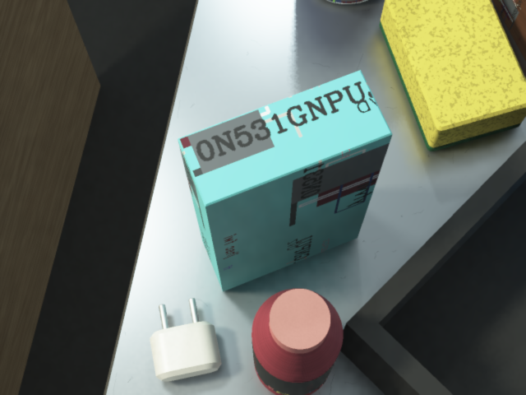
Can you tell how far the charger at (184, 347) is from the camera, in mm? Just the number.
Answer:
532
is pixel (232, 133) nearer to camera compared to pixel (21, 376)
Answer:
yes
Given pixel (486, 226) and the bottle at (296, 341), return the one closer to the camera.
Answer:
bottle at (296, 341)
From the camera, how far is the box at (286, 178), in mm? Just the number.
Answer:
413
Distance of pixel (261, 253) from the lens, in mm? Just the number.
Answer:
517
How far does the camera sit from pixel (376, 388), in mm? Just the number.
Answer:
546
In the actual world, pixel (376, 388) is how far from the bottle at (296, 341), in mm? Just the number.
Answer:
138
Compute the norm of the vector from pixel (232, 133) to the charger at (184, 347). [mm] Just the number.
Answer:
171
